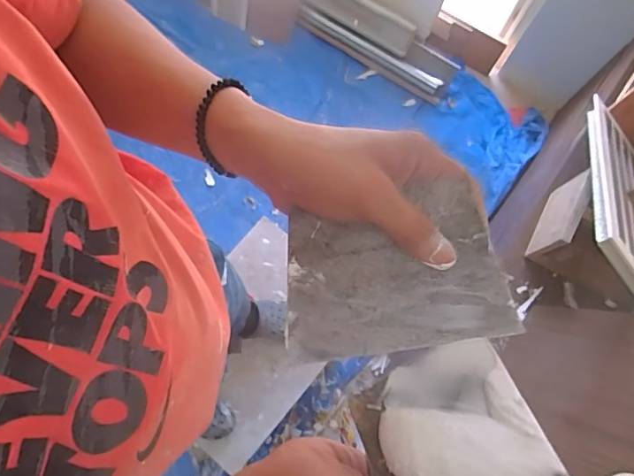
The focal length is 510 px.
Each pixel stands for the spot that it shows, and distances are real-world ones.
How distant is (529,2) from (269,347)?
161.3cm

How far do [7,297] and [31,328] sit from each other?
2.7 cm

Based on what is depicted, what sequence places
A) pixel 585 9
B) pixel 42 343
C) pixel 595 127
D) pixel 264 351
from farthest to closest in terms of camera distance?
pixel 585 9 → pixel 264 351 → pixel 595 127 → pixel 42 343

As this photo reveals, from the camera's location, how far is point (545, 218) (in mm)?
1283

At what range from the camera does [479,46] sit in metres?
2.10

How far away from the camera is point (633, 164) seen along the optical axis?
135.1 centimetres

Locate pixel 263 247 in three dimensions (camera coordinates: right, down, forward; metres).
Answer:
(-0.160, 0.028, 1.490)

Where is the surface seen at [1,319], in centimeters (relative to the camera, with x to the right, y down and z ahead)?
(-14.3, 3.7, 22.5)

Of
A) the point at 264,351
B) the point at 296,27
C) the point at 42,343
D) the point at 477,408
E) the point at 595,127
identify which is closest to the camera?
the point at 42,343

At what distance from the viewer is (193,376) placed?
38.6 centimetres

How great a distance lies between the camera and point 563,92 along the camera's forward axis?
2029 mm

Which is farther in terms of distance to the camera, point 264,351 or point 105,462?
point 264,351

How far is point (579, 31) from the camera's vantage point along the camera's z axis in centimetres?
187.0

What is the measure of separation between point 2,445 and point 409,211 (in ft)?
0.80

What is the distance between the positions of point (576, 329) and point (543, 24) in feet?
4.35

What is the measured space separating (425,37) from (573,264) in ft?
4.04

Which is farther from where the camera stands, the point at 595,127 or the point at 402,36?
the point at 402,36

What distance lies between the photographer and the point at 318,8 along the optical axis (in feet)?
7.08

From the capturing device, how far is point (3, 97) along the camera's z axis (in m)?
0.22

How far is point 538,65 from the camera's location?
6.680ft

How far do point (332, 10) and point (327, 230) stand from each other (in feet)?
6.74

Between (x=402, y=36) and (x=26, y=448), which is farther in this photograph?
(x=402, y=36)

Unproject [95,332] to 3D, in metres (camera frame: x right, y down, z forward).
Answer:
(-0.126, 0.054, 0.283)
